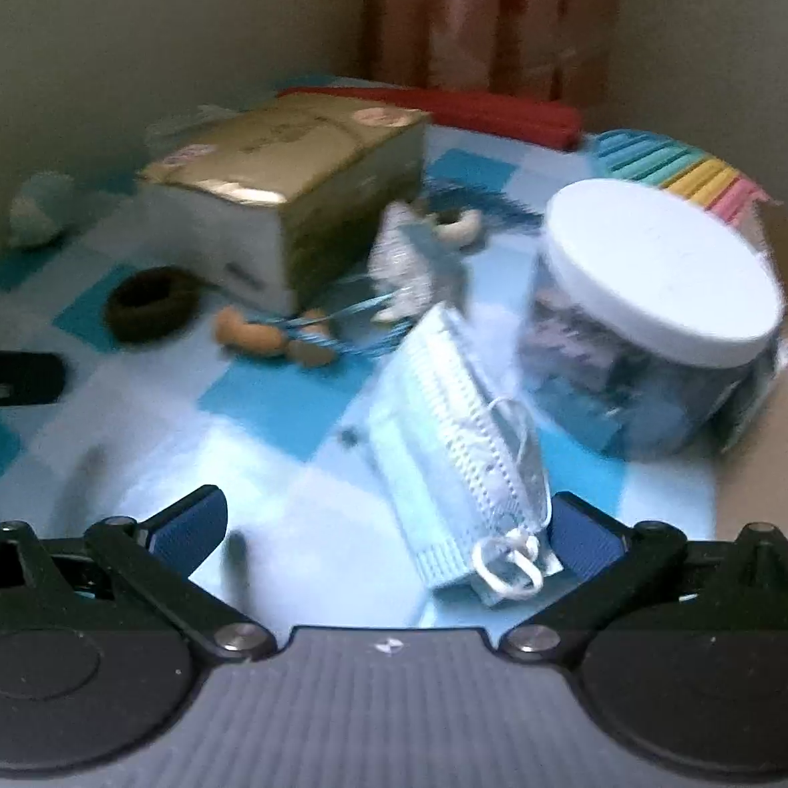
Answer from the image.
Does a push to the left in the image carry the light blue face mask away from or toward the white lid?
Away from.

If the image were rotated 180 degrees in its own plane, which side of the white lid would the light blue face mask be on, left or right?
Right.

If this photo were turned upside down, which would then appear lower in it: the white lid or the light blue face mask?
The white lid.

